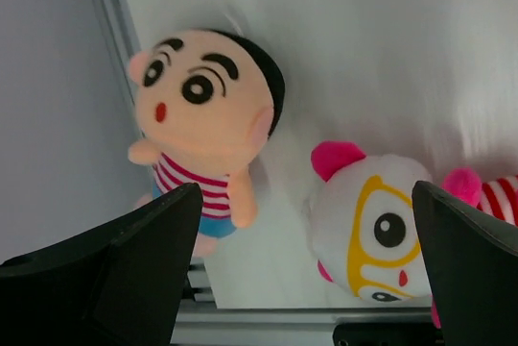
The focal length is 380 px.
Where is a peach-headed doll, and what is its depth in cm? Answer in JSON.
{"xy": [212, 89], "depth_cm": 25.0}
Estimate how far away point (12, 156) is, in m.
0.31
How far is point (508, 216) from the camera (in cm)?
23.9
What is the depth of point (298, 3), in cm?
30.3
